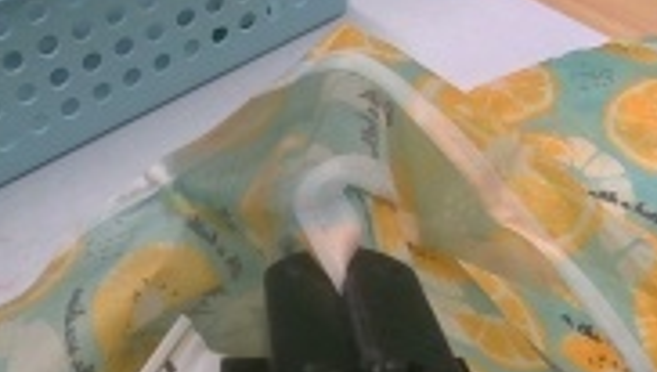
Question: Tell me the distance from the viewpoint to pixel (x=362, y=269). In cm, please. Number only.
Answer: 11.1

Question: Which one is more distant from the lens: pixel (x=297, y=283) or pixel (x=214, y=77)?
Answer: pixel (x=214, y=77)

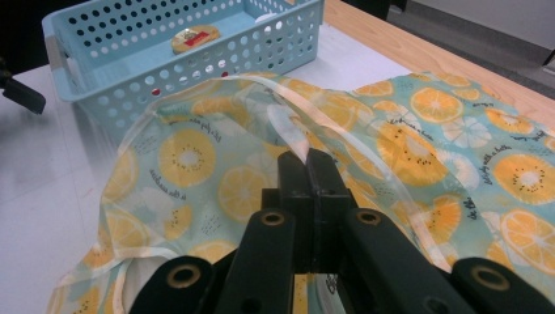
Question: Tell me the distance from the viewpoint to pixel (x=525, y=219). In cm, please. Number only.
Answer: 22.0

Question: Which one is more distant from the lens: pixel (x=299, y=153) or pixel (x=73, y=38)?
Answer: pixel (x=73, y=38)

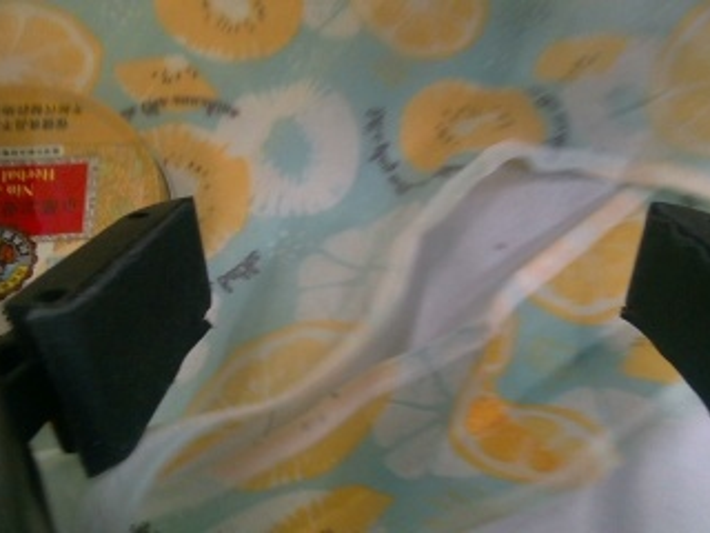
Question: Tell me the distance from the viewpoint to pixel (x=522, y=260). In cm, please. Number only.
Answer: 14.2

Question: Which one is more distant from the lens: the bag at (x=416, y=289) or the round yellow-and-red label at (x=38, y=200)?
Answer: bag

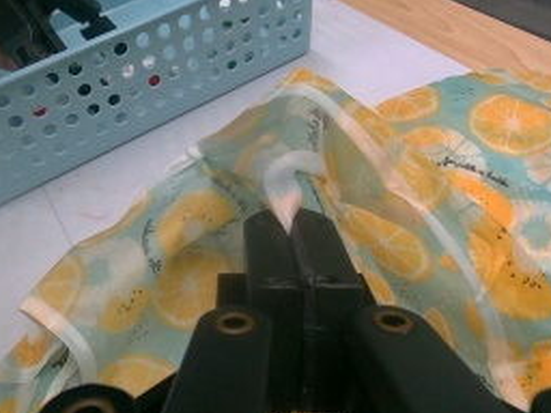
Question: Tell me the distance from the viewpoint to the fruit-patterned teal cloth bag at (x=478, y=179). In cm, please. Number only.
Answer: 27.8

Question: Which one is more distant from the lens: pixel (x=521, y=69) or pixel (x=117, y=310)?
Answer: pixel (x=521, y=69)

